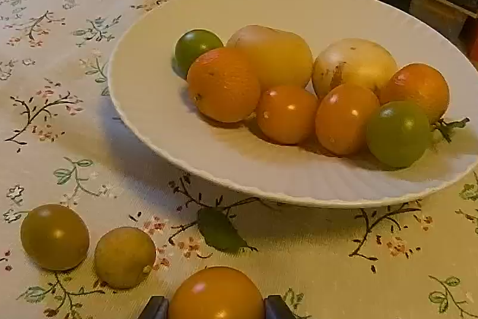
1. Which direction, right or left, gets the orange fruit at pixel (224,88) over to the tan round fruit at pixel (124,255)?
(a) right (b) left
b
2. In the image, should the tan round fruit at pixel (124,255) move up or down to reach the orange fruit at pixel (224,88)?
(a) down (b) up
b
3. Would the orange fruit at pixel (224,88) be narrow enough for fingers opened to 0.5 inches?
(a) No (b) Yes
a
